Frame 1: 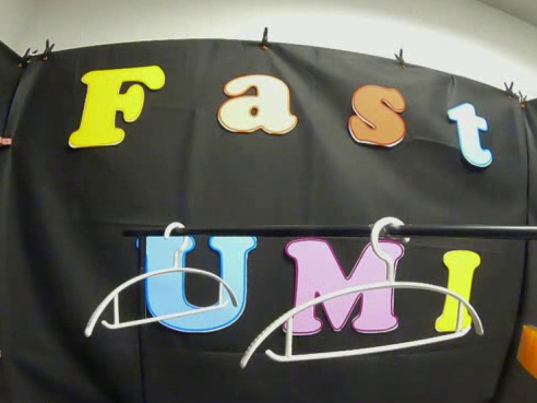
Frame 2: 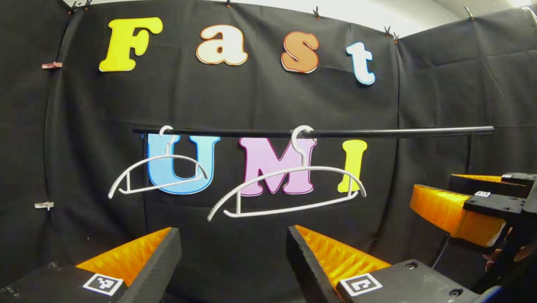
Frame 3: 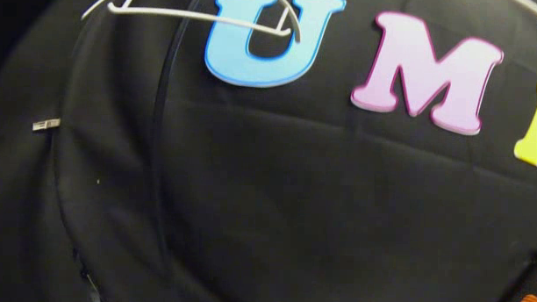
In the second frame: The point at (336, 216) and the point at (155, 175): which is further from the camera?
point at (336, 216)
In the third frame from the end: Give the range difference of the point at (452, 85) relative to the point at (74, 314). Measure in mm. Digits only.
258
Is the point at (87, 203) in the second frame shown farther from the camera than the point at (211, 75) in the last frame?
Yes
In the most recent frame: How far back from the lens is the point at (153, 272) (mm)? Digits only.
898
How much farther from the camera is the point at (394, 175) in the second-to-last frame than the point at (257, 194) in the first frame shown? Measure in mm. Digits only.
204
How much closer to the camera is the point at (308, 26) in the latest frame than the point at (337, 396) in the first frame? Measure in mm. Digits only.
245
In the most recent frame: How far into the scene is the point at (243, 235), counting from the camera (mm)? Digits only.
748
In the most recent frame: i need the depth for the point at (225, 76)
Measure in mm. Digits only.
681
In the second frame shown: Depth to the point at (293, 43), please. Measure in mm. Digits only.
1037
